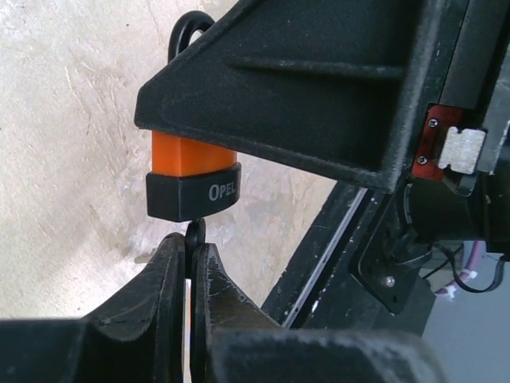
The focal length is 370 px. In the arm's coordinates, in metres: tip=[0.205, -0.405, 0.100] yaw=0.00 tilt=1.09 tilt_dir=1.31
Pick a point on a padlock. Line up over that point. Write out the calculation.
Padlock: pixel (194, 172)
Spot straight below the gripper: (132, 251)
Error right in the image: about -0.011 m, ignoring height (the point only appears right of the landing spot because of the viewpoint)
Error up in the image: about 0.025 m
Image right, in the arm's axes = (cos(yaw), sin(yaw)) = (cos(0.00), sin(0.00)) = (1.000, 0.000)
Image up, in the arm's axes = (-sin(yaw), cos(yaw)) = (0.000, 1.000)
Move = error right * image right + error up * image up = -0.011 * (1.000, 0.000) + 0.025 * (0.000, 1.000) = (-0.011, 0.025) m
Goal = tip + move = (0.205, -0.405) + (-0.011, 0.025) = (0.194, -0.380) m
Distance to move = sqrt((-0.011)^2 + 0.025^2) = 0.027 m
Lined up before moving (within 0.02 m)? 0.027 >= 0.02, so no
